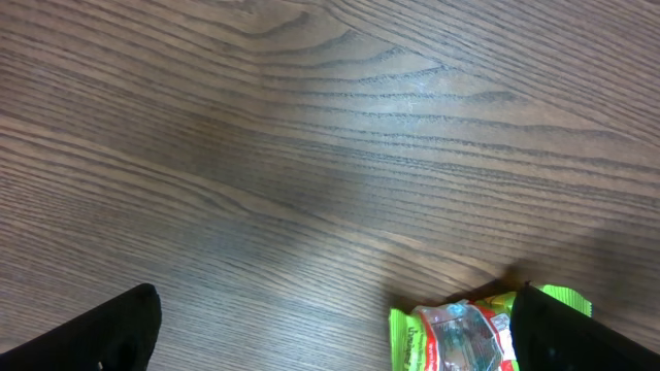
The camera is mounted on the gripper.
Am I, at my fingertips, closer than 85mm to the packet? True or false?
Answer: False.
